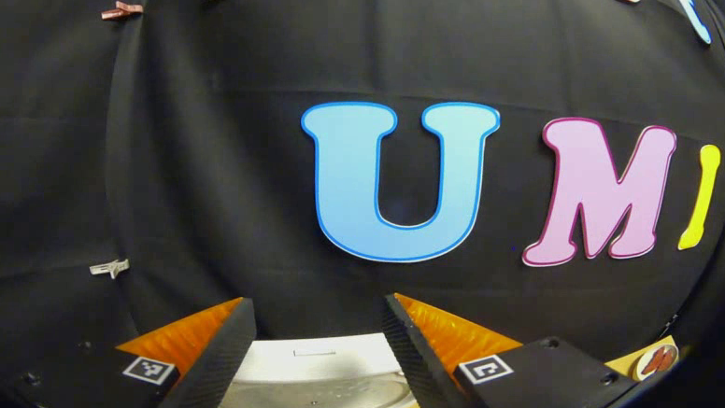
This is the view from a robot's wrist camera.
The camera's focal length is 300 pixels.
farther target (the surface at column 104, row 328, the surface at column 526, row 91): the surface at column 104, row 328
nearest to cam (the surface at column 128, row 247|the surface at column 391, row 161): the surface at column 391, row 161
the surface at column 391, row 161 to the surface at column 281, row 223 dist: 228 mm
